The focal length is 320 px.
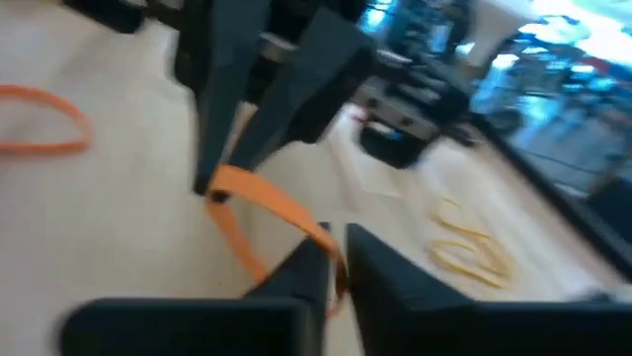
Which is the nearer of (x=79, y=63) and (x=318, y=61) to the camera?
(x=318, y=61)

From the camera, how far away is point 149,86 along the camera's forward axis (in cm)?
25.7

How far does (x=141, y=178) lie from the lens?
18.5 cm

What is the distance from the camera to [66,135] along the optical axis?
0.613ft

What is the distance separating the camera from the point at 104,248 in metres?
0.15

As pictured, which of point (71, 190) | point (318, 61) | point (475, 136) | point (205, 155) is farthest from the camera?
point (475, 136)

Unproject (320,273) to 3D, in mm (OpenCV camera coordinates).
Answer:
(1, 20, 69)

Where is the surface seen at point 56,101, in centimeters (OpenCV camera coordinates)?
(-16.5, -5.1, 20.3)

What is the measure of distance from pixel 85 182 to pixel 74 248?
0.04m

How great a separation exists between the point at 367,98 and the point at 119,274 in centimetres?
13.6

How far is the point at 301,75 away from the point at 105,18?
0.320 ft

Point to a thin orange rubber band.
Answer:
[266,214]

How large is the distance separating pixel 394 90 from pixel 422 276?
0.10m

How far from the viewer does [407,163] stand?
0.575 feet

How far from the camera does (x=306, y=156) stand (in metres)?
0.27

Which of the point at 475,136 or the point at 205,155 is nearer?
the point at 205,155

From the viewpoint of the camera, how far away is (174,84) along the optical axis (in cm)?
27.3

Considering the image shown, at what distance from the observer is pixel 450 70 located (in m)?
0.14
